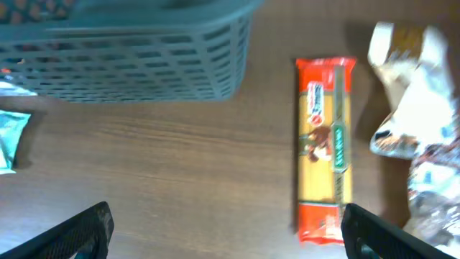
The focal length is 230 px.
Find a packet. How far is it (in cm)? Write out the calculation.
Location: (325, 73)
Edge pixels: (325, 58), (328, 243)
Size in pixels = √((328 − 325)² + (243 − 58)²) = 185 px
Actual size ≈ 30.1 cm
Depth = focal length × actual size / size in pixels = 230 × 30.1 / 185 = 37.4 cm
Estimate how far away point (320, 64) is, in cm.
40.7
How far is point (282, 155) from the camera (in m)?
0.41
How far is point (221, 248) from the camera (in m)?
0.38
